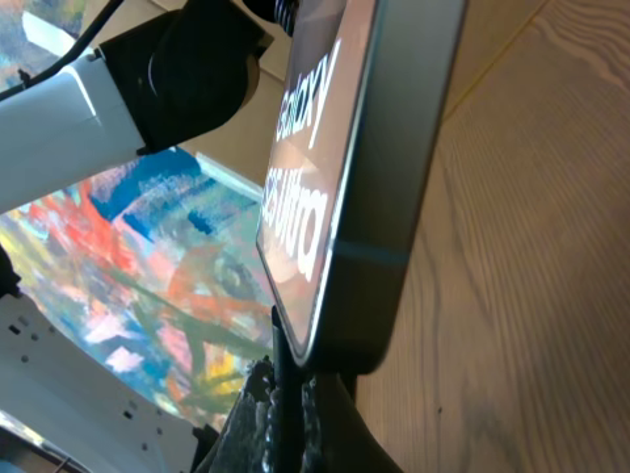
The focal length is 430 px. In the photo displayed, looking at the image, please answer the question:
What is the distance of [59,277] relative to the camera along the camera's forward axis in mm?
1016

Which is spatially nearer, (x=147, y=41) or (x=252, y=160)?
(x=147, y=41)

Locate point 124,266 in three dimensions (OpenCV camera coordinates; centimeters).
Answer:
(-45.4, 7.0, 97.7)

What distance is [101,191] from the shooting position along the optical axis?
2.897 feet

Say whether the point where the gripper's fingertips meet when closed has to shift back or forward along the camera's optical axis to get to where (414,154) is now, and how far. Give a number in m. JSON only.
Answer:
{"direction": "back", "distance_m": 0.056}

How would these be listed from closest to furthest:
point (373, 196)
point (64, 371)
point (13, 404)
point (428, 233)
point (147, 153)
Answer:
1. point (373, 196)
2. point (147, 153)
3. point (13, 404)
4. point (64, 371)
5. point (428, 233)

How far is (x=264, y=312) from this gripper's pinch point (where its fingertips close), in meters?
0.93

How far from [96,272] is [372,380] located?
0.79m

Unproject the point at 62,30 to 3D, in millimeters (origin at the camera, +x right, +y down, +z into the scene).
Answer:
(-439, -358, 699)

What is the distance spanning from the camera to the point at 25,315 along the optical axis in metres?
0.30

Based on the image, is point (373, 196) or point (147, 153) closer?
point (373, 196)

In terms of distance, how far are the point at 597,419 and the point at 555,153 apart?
0.25 metres

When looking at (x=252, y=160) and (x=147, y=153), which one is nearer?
(x=147, y=153)

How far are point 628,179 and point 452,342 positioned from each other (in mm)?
186

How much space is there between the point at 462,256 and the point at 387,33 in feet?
1.46

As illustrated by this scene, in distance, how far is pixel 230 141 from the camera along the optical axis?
2.500 feet

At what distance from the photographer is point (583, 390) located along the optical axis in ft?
0.87

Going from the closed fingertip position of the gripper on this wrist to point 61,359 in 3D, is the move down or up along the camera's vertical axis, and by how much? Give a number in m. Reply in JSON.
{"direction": "down", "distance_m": 0.057}

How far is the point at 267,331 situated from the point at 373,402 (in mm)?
603

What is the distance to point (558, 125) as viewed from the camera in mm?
429

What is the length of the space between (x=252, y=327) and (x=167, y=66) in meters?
0.90

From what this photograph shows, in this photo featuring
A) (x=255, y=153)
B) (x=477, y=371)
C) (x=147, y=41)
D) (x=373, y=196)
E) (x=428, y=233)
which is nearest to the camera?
(x=373, y=196)

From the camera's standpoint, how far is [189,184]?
33.75 inches

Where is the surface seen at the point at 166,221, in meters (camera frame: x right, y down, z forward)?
(-0.326, -0.033, 0.906)

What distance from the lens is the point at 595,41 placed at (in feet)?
1.46

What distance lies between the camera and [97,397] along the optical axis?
305 millimetres

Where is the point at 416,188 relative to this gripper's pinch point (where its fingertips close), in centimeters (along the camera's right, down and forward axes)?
(1.7, -3.9, -5.5)
